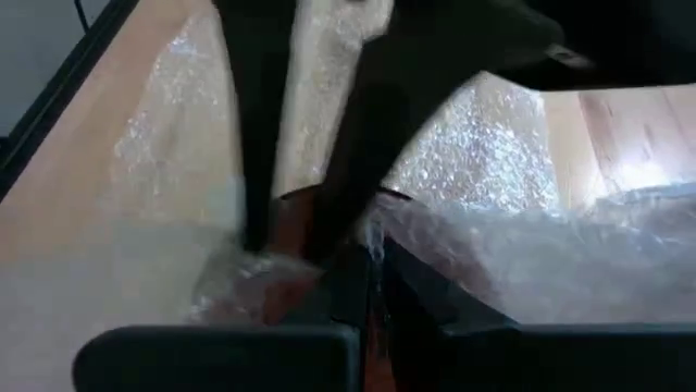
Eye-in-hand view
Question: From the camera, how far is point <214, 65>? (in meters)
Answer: Looks like 0.249 m.

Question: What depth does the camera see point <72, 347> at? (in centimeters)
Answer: Looks like 16.8 cm.

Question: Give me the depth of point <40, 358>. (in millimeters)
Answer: About 165 mm.

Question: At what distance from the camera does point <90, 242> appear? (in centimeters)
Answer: Around 19.0 cm.

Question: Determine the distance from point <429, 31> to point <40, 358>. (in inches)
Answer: I'd say 8.5 in.

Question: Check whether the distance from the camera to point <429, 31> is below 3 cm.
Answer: No

